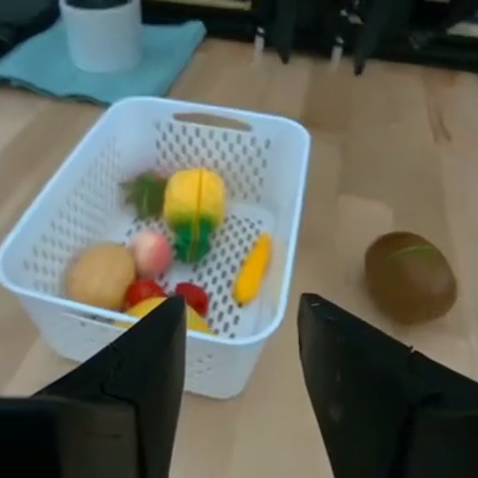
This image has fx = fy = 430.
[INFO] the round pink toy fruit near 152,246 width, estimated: 3 centimeters
